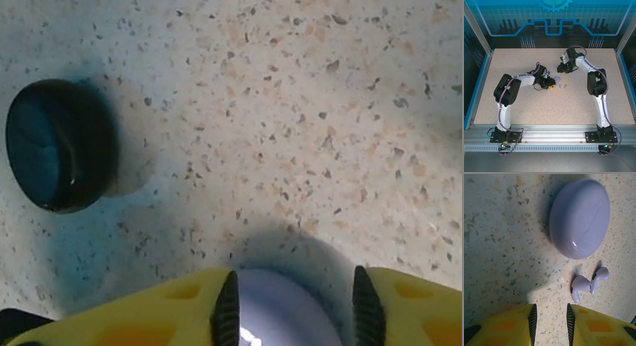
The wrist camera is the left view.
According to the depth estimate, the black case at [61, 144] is 16.5 cm from the camera.
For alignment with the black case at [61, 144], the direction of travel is left.
